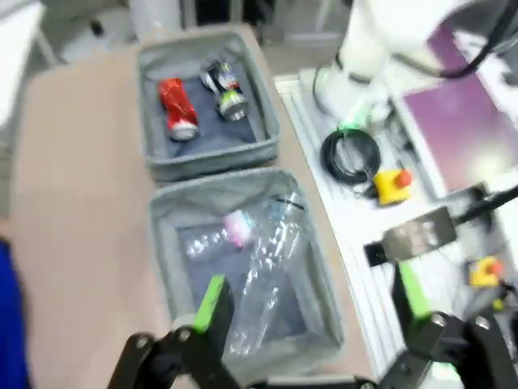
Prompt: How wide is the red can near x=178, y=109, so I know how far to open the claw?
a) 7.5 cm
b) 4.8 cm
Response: b)

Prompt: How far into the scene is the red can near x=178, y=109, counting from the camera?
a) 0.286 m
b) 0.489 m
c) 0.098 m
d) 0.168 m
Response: b)

